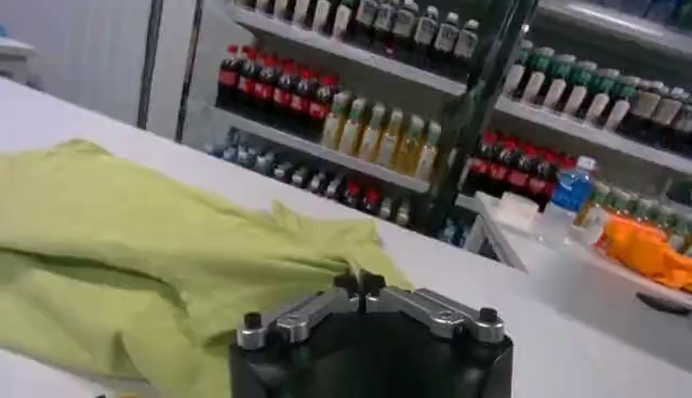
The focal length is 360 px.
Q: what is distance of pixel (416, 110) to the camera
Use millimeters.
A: That's 1589 millimeters.
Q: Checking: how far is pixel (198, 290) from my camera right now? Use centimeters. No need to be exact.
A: 28 centimeters or so.
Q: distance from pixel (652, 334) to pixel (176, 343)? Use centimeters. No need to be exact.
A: Estimated: 64 centimeters.
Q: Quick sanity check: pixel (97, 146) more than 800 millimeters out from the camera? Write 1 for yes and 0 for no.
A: 0
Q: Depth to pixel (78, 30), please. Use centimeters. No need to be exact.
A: The camera is 197 centimeters from pixel (78, 30).
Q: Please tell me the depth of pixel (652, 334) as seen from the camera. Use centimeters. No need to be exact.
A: About 52 centimeters from the camera.
